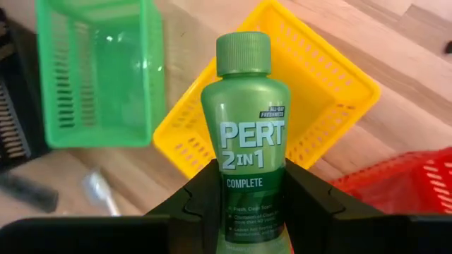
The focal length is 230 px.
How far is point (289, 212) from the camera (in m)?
0.085
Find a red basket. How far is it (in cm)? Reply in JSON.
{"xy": [404, 185], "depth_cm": 20.8}
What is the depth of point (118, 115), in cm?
26.1
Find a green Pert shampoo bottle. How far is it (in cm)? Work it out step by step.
Position in the image: (245, 99)
Opposite edges: (212, 143), (285, 143)
Size in the image = 285 − 212 = 73 px
Physical size ≈ 2.8 cm
Depth = focal length × physical size / size in the image = 230 × 2.8 / 73 = 8.8 cm
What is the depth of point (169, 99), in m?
0.248
